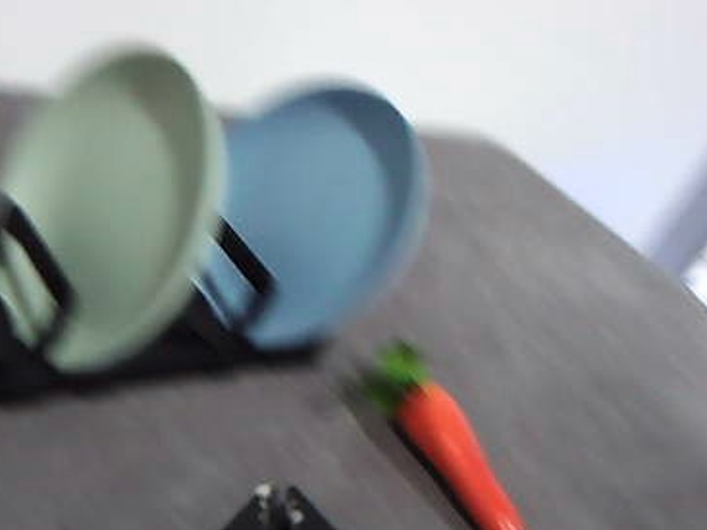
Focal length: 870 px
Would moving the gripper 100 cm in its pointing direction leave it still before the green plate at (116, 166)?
No.
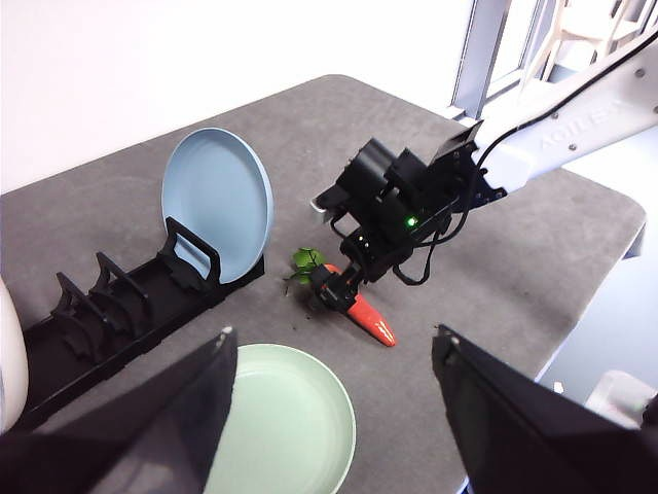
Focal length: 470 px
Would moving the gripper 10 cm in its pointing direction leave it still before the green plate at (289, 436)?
Yes.
